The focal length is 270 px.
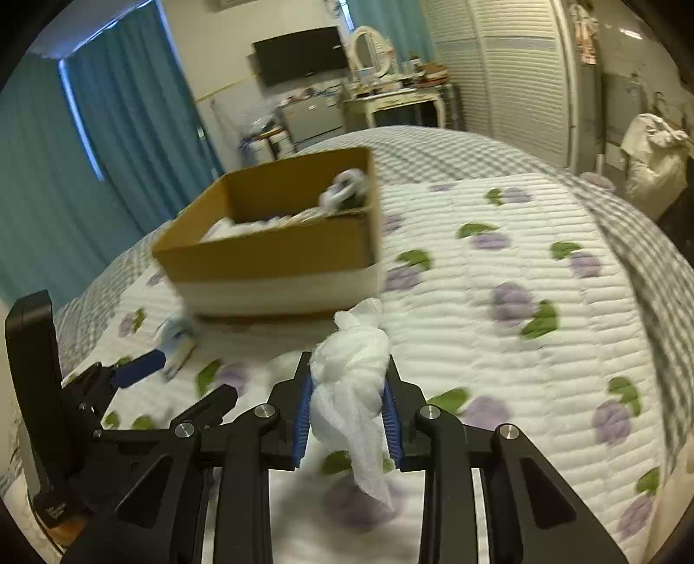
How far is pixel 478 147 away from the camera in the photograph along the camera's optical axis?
41.9cm

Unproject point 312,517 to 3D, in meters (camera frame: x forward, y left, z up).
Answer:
(0.120, 0.021, -0.139)

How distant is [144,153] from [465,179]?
2.304 meters

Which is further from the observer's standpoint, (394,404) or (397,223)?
(397,223)

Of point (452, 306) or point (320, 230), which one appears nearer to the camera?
point (320, 230)

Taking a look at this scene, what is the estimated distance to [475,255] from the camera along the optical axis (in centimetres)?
25.6

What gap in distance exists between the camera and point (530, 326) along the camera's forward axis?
189mm

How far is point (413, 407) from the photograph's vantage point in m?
0.081

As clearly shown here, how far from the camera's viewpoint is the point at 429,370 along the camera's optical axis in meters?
0.188

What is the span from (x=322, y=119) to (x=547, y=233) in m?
1.863

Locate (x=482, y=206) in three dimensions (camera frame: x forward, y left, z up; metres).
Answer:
(0.315, -0.182, 0.114)

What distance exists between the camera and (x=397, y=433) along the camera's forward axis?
72 mm

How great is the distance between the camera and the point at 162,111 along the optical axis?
1.362 m

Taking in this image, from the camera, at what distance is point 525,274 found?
0.220m

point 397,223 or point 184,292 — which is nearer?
point 184,292

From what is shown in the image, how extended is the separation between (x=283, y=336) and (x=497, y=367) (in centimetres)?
19.3

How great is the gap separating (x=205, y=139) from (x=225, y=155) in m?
0.232

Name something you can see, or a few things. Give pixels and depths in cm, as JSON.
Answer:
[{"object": "box", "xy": [278, 255], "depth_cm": 19.9}, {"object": "bed", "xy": [541, 346], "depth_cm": 17.5}]
